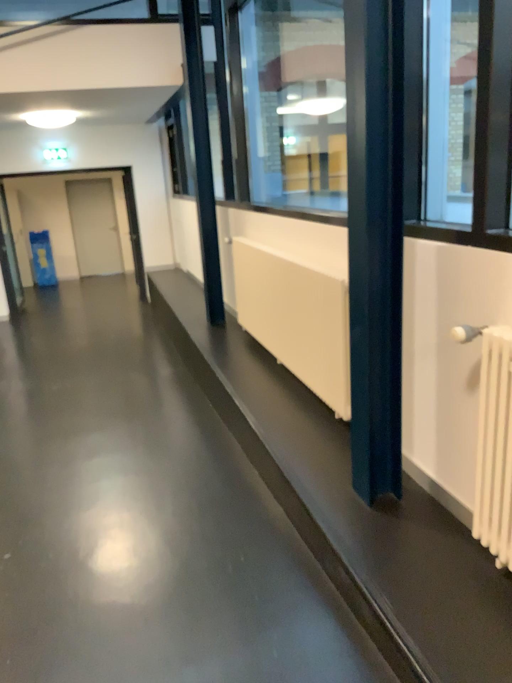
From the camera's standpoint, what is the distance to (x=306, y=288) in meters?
3.23

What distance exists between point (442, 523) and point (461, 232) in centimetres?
111

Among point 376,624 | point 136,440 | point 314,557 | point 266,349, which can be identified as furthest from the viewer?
point 266,349

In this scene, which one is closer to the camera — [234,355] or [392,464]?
[392,464]

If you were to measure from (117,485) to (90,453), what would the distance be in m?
0.58

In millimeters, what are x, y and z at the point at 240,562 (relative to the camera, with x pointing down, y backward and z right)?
(960, -2408, -62)

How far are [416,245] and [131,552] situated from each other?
180cm

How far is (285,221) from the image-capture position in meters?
3.80

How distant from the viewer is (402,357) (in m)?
2.45

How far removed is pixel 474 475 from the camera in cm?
189

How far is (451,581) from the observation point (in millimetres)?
1915

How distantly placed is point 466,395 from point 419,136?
3.69ft

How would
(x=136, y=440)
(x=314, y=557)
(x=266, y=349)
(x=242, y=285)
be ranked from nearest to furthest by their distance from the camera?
(x=314, y=557), (x=136, y=440), (x=266, y=349), (x=242, y=285)

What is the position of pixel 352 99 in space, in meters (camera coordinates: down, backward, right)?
(-0.82, -2.00, 0.34)

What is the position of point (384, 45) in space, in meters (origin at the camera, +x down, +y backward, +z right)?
(-0.98, -1.95, 0.44)

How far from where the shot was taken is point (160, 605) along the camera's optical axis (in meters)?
2.18

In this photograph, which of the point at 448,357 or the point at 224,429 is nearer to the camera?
the point at 448,357

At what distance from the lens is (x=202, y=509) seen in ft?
9.46

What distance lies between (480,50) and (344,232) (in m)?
1.12

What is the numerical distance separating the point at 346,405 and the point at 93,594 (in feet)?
4.40

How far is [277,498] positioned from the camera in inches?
114

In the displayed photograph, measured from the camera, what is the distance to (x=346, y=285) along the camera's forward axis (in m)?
2.27

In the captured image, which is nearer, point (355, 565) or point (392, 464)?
point (355, 565)
